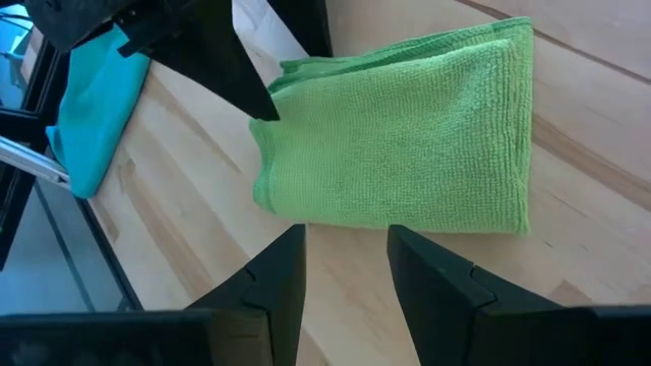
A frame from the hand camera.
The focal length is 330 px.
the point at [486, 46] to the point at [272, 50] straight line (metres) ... 0.160
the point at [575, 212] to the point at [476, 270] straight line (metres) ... 0.116
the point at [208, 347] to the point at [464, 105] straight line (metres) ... 0.160
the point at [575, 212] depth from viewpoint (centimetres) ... 15.3
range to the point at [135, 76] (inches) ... 13.6
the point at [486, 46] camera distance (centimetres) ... 15.6
